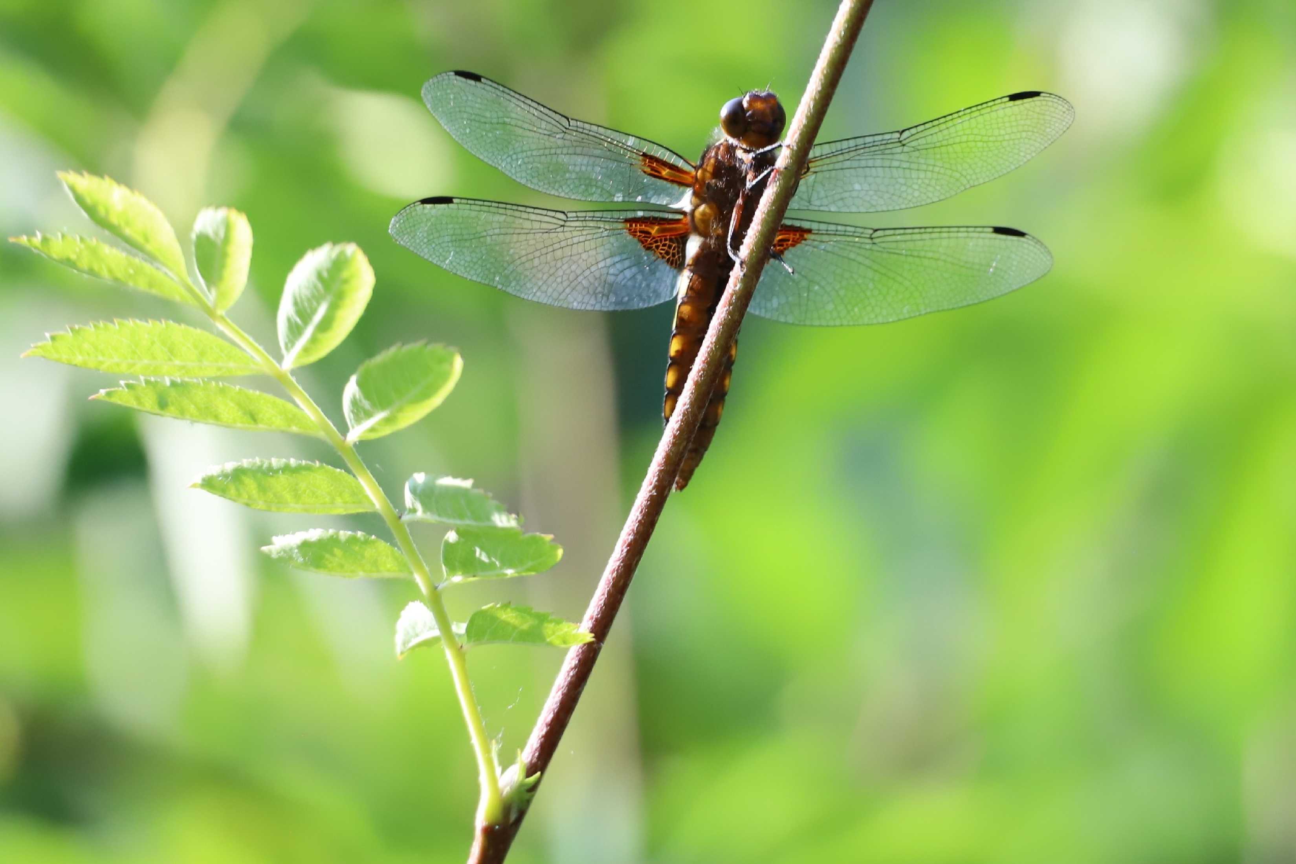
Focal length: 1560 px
From the viewpoint, the dragonfly at pixel (x=722, y=211) is farther than point (x=455, y=495) by approximately 6.2 centimetres.
As for point (x=334, y=314) and point (x=811, y=254), the farther away is point (x=811, y=254).
A straight line from the dragonfly at pixel (x=722, y=211) to point (x=334, y=314) would be 6.8 centimetres long.
